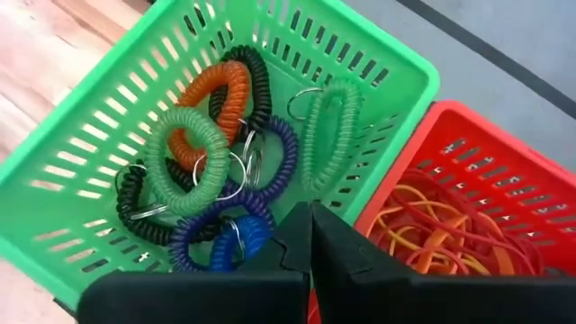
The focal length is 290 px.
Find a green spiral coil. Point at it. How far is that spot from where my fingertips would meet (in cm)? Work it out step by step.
Where the fingertips would meet: at (313, 213), depth: about 10.9 cm
Green spiral coil: at (184, 203), depth: about 13.2 cm
Forward = object depth - fingertip depth = 13.2 - 10.9 = 2.3 cm
Right of the fingertips: about -5.6 cm
Down from the fingertips: about 0.0 cm
Total distance = sqrt(forward^2 + right^2 + down^2) = sqrt(2.3^2 + (-5.6)^2 + 0.0^2) = 6.1 cm
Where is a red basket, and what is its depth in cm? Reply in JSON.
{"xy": [518, 187], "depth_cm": 12.8}
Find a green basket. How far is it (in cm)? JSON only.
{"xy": [67, 242], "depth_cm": 11.4}
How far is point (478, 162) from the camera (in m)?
0.131
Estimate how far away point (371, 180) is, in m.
0.109
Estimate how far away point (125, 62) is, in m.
0.118
